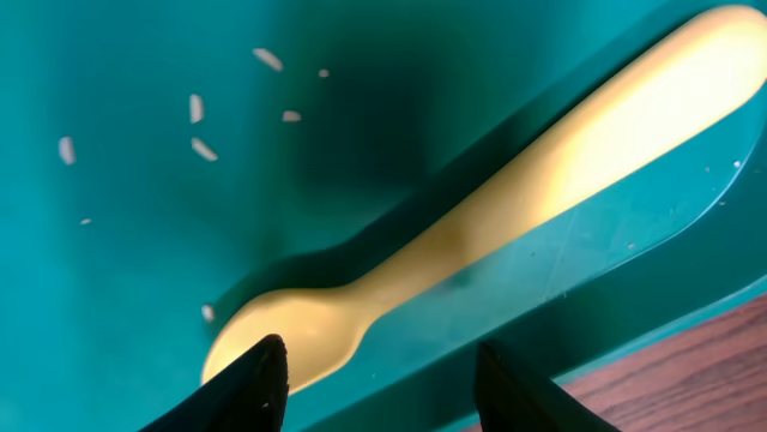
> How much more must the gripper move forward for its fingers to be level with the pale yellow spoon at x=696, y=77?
1.0 cm along the approach axis.
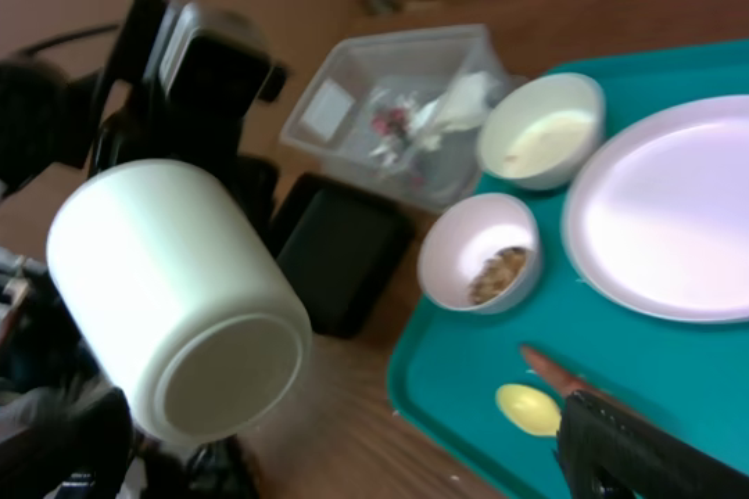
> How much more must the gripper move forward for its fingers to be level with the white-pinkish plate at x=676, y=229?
25.3 cm along the approach axis.
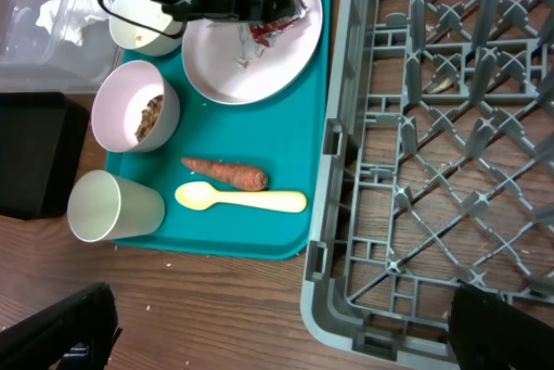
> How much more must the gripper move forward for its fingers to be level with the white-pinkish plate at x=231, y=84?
36.9 cm along the approach axis.
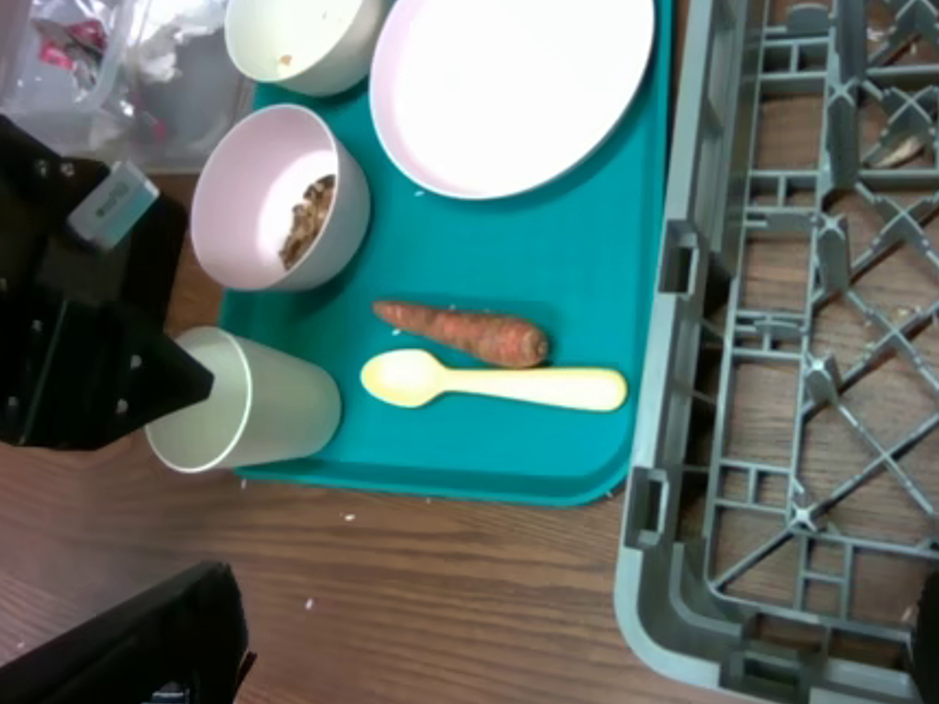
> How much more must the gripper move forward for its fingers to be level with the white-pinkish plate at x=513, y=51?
39.8 cm along the approach axis.
